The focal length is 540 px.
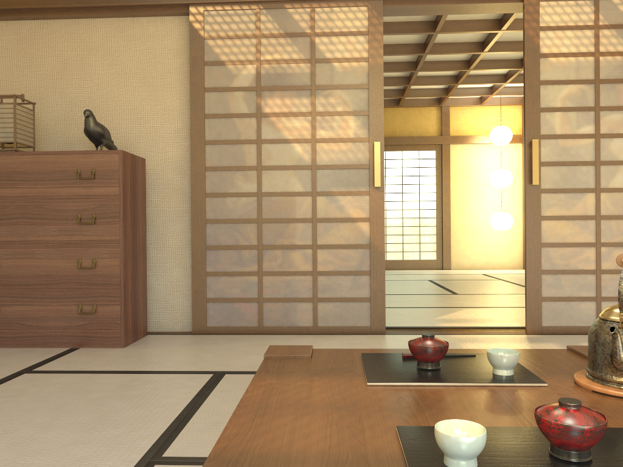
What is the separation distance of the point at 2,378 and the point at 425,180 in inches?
316

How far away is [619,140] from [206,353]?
2.98m

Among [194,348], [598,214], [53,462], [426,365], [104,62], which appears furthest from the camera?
[104,62]

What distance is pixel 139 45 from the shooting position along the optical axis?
3823 millimetres

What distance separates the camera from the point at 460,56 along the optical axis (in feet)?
23.7

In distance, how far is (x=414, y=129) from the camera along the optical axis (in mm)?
9599

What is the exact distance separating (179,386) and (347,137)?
78.9 inches

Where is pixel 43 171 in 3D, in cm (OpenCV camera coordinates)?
(-162, -38, 326)

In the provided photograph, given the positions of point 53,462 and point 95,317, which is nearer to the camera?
point 53,462

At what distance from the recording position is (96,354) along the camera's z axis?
3.07 metres

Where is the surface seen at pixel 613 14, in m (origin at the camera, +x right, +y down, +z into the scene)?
(2.00, -1.45, 3.57)

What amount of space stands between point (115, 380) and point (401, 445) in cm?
200

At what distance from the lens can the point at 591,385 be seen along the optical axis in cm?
116

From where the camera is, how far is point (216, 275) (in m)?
3.69

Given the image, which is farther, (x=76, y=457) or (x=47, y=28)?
(x=47, y=28)

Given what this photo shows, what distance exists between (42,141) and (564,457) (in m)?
3.95

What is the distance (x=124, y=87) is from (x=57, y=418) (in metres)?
2.53

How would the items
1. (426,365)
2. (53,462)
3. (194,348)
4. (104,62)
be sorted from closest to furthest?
(426,365) → (53,462) → (194,348) → (104,62)

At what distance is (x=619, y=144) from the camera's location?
3572 millimetres

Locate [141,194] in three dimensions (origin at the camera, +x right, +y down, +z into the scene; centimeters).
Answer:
(-112, -26, 355)

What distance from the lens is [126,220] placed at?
10.8ft

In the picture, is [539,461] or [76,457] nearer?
[539,461]

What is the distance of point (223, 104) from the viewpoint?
369 cm
